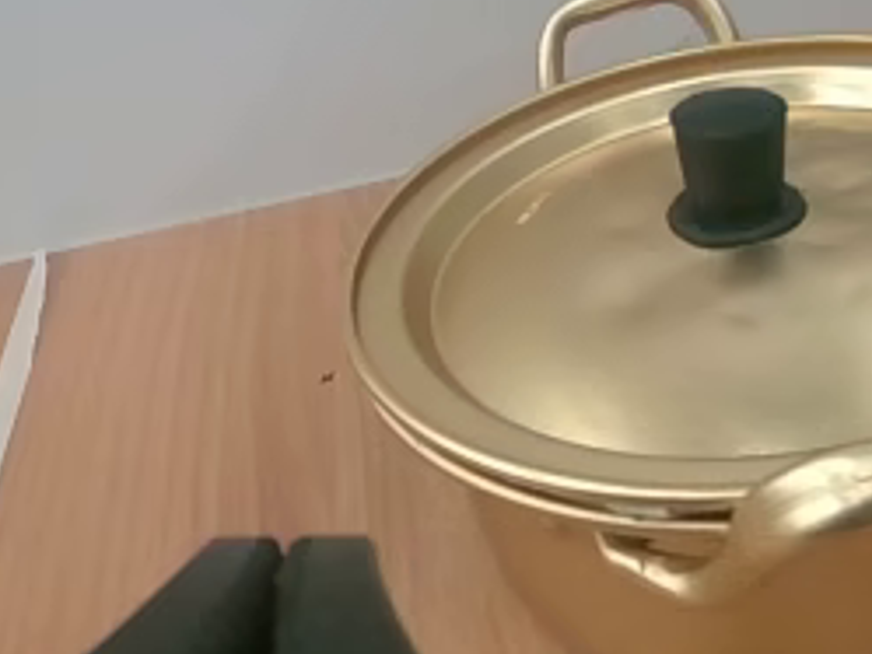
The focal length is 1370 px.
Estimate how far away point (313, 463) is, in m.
0.369
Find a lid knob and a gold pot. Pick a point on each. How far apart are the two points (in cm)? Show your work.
Lid knob: at (730, 131), depth: about 26.3 cm
Gold pot: at (628, 393), depth: about 24.8 cm
Gap across the image: about 5.4 cm
Depth gap = 26.3 - 24.8 = 1.5 cm
Total distance = sqrt(gap across the image^2 + depth gap^2) = sqrt(5.4^2 + 1.5^2) = 5.6 cm
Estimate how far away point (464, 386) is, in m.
0.266
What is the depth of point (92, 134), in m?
0.481
